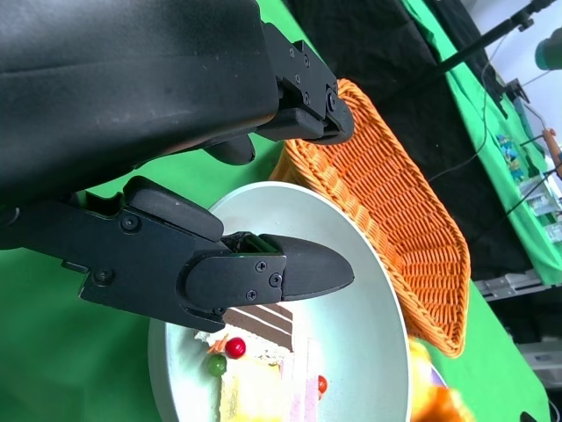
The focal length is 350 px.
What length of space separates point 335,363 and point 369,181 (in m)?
0.283

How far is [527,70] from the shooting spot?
1408 mm

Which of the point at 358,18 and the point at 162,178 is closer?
the point at 162,178

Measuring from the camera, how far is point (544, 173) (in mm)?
898

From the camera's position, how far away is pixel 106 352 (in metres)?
0.218

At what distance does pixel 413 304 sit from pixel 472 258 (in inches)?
31.21

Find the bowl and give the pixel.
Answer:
(350, 324)

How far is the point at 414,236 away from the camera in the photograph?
0.472 m

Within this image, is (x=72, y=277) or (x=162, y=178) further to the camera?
(x=162, y=178)

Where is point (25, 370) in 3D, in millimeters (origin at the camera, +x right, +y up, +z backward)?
(-146, -88, -190)

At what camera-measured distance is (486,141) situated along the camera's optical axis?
2.766 feet

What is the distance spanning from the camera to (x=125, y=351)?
0.738 feet

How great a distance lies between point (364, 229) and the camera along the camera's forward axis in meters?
0.443

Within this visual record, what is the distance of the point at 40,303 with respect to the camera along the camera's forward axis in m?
0.205

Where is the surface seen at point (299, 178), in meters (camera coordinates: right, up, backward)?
(0.010, 0.029, -0.303)

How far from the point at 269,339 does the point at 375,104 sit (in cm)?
78.0

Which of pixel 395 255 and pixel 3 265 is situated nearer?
pixel 3 265

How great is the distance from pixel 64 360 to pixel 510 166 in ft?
3.393
